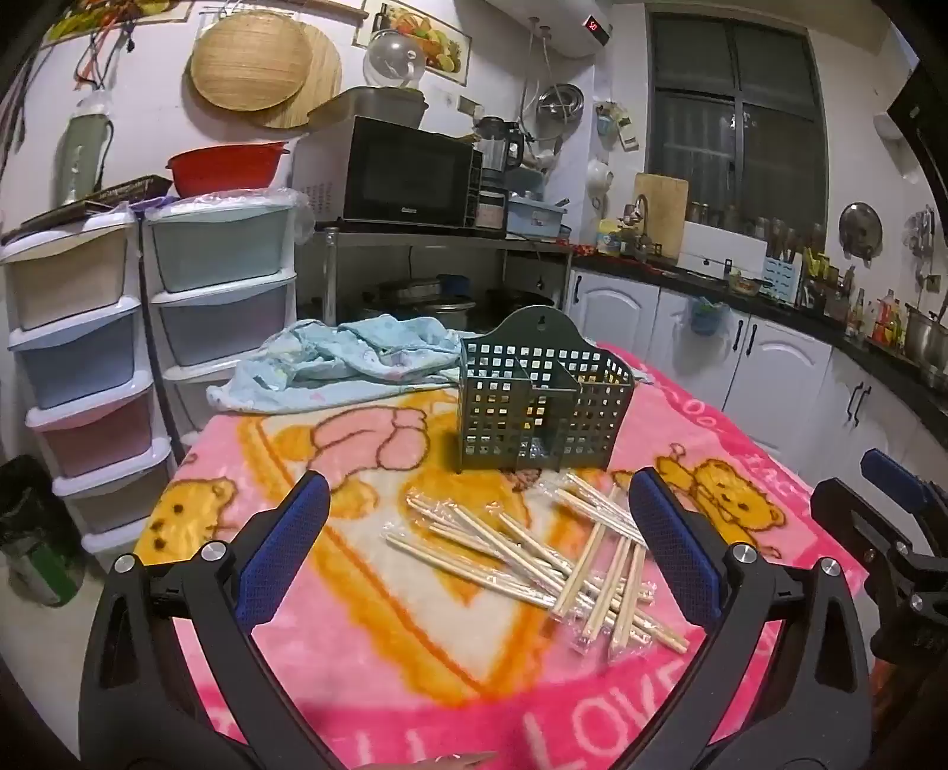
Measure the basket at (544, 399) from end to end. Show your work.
Real size: about 17.6 cm
Endpoints: (546, 307), (546, 468)
Size in the image = 468 - 307 = 161 px
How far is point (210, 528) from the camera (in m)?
0.24
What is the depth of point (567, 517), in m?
0.32
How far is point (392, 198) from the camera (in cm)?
79.8
